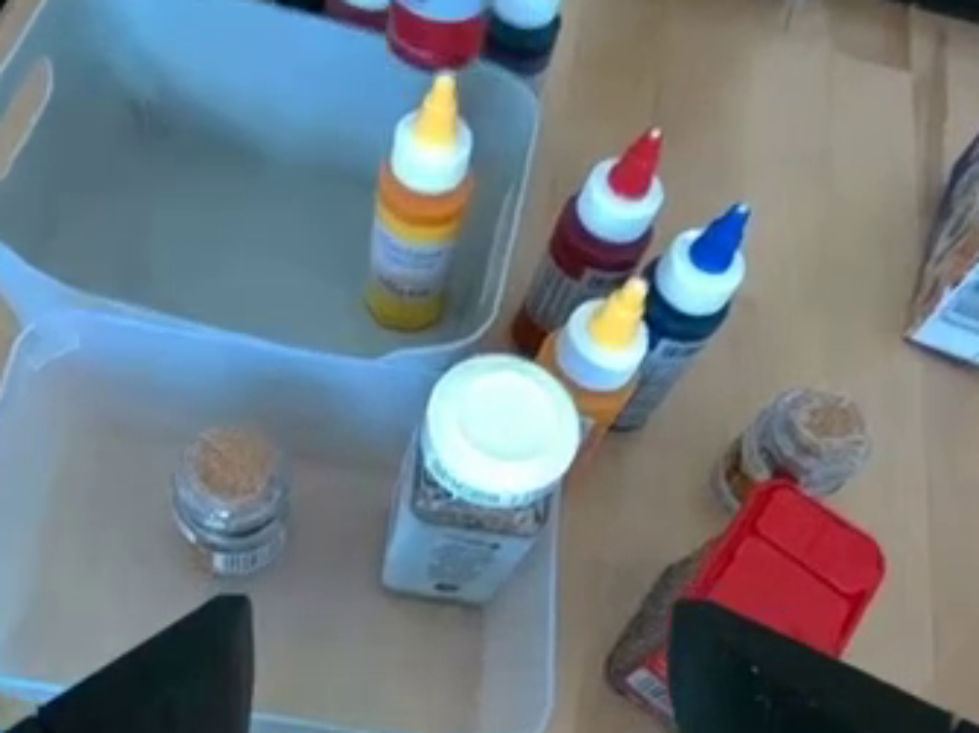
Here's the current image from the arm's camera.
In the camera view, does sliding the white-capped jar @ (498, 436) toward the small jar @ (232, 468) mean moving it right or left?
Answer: left
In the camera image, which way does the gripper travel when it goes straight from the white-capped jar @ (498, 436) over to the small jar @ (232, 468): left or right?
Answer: left
